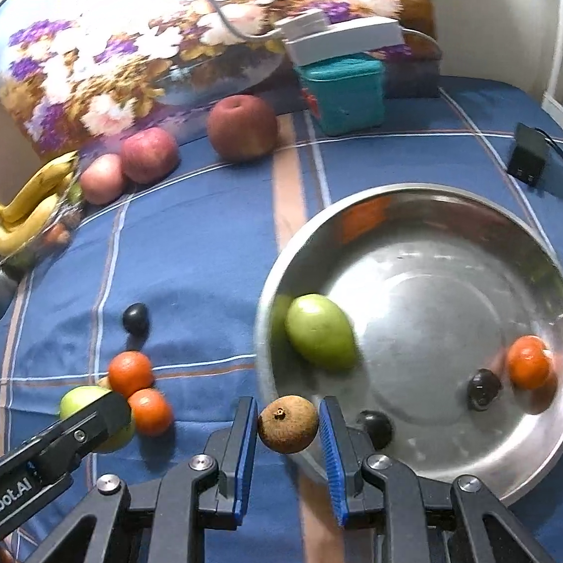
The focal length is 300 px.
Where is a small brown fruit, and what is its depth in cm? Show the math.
Pixel: (290, 419)
Edges: (288, 395), (288, 453)
Size in the image = 453 − 395 = 58 px
Real size ≈ 2.3 cm
Depth = focal length × real size / size in the image = 300 × 2.3 / 58 = 11.9 cm
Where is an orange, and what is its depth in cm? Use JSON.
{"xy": [152, 415], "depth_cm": 18.9}
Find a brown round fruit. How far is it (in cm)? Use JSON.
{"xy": [240, 124], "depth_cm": 24.3}
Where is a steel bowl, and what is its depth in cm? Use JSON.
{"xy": [435, 276], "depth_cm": 20.1}
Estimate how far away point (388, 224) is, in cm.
21.1
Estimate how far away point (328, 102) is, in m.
0.237
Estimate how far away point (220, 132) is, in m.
0.250
